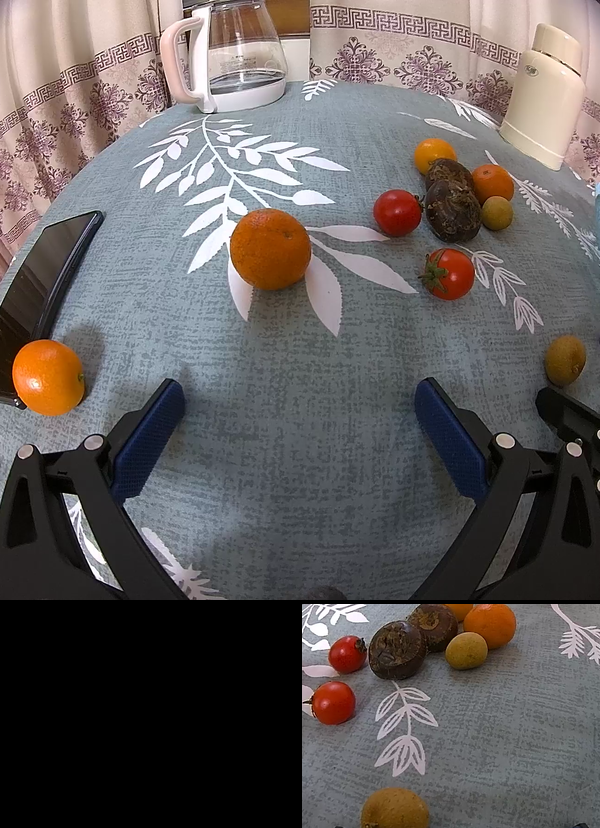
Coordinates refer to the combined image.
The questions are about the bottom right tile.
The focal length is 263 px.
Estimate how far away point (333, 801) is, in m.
0.120
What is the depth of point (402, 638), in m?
0.158
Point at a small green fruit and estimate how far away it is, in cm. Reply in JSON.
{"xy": [467, 651], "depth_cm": 16.0}
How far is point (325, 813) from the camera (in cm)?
11.6
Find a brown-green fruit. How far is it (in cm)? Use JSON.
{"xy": [394, 818], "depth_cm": 9.6}
